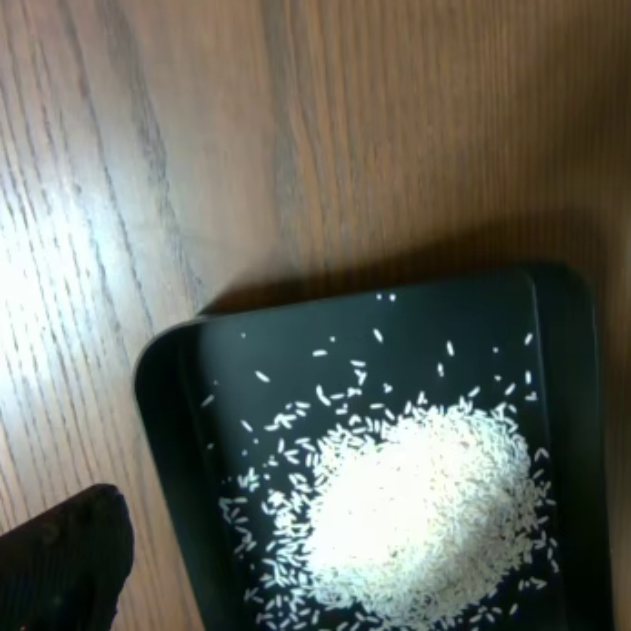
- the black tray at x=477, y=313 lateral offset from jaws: Right 0.039 m
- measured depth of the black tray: 0.280 m
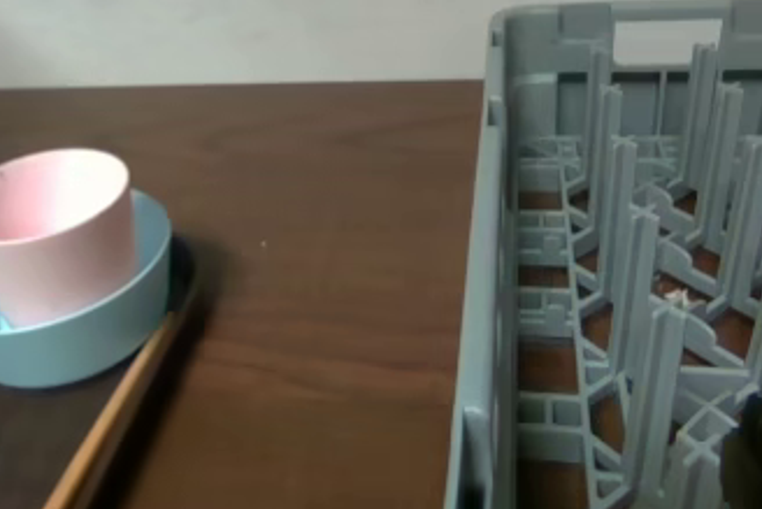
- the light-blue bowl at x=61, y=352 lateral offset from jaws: Left 0.123 m
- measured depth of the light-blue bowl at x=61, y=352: 0.323 m
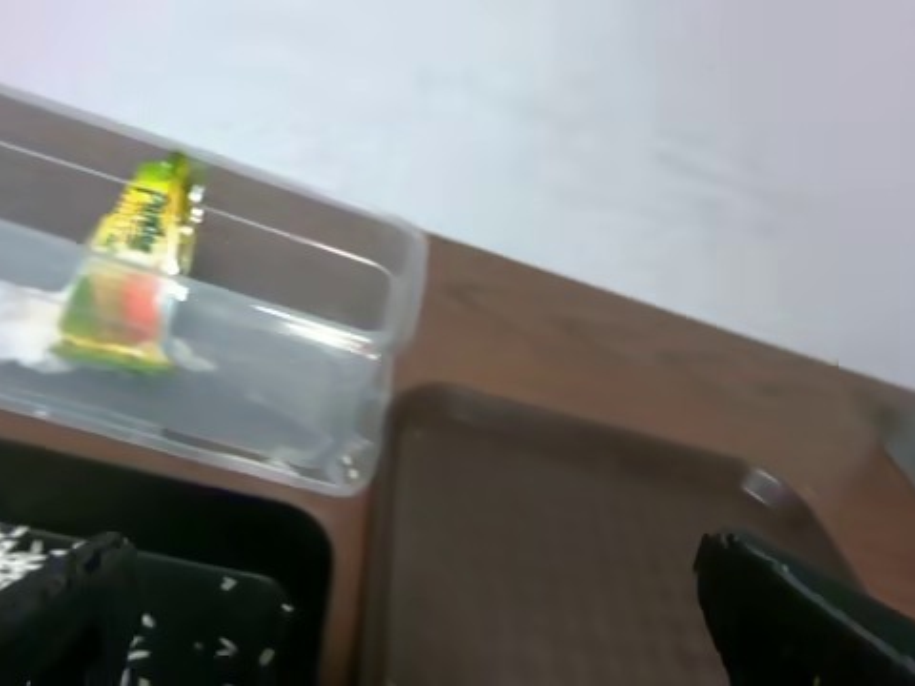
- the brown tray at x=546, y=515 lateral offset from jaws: Right 0.073 m
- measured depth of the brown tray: 0.352 m
